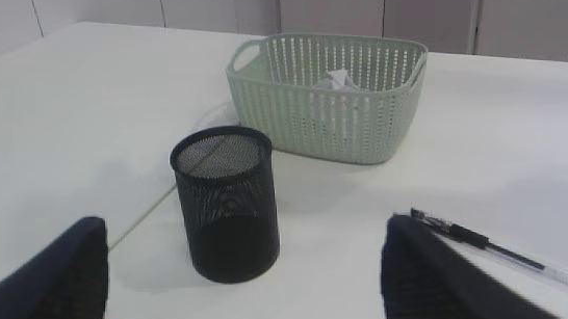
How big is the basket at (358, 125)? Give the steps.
Actual size ≈ 20.3 cm
Edge pixels: (230, 88), (416, 105)
Size in pixels = √((416 − 230)² + (105 − 88)²) = 187 px
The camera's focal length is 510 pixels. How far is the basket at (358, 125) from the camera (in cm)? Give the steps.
Distance from the camera = focal length × actual size / size in pixels = 510 × 20.3 / 187 = 55.4 cm
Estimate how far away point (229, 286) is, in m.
0.424
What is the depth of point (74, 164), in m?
0.619
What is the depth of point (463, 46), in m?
1.736
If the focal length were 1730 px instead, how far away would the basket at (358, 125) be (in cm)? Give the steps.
Distance from the camera = focal length × actual size / size in pixels = 1730 × 20.3 / 187 = 187.8 cm
